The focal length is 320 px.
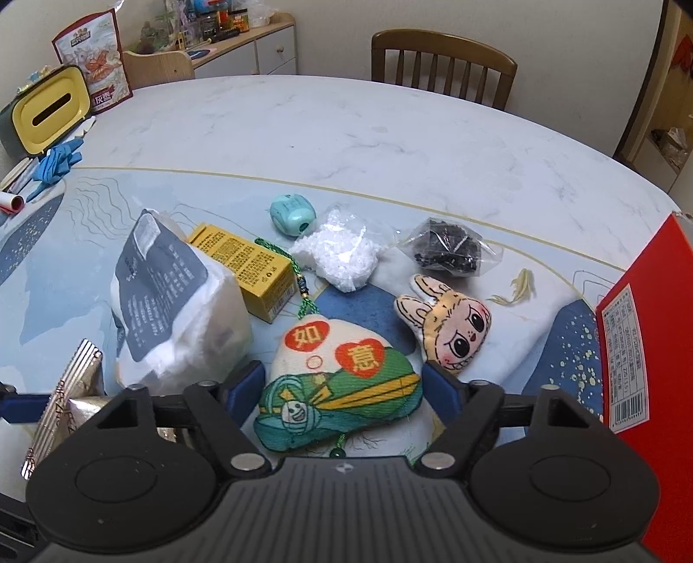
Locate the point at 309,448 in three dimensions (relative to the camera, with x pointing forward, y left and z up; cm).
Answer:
(13.4, 1.6, -7.2)

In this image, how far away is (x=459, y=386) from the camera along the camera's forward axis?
0.330 feet

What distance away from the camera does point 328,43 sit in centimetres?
90.3

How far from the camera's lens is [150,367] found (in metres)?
0.12

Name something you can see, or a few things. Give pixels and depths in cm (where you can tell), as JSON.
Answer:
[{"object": "cloth charm", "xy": [341, 385], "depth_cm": 12.2}, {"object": "red box", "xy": [640, 346]}]

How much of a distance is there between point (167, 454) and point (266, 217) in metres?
0.22

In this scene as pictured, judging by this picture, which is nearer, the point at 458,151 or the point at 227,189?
the point at 227,189

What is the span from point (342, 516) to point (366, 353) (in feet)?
0.29

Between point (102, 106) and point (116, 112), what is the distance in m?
0.07

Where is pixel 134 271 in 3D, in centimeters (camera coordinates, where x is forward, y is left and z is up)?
(15.5, 11.8, 1.0)

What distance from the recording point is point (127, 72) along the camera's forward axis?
1.627 feet

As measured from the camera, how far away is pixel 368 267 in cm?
20.5

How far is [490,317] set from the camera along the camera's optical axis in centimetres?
17.8

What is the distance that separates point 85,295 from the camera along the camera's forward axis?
0.20 m

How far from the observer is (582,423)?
0.06 metres

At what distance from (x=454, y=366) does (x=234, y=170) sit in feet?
0.87

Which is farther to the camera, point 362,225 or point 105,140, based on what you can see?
point 105,140

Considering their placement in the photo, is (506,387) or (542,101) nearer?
(506,387)
